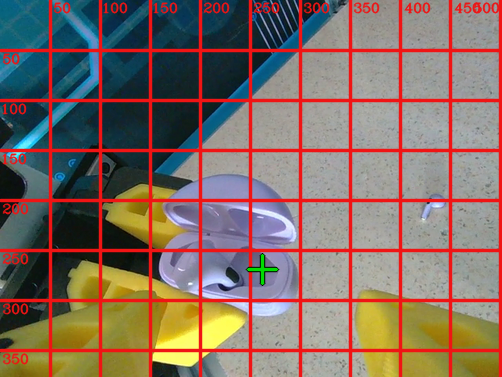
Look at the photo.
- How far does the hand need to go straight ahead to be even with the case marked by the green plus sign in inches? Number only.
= 0.6
